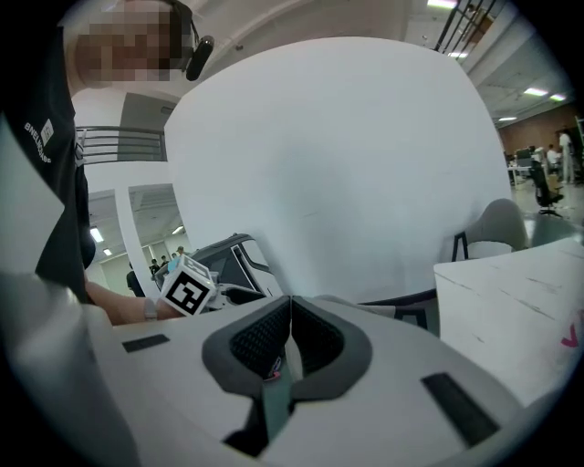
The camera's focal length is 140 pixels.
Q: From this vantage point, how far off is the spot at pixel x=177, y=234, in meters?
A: Roughly 4.5 meters.
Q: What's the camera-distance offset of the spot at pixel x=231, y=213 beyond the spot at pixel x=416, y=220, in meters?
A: It's 0.6 meters deeper.
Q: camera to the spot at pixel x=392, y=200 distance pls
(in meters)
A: Close to 0.9 meters.
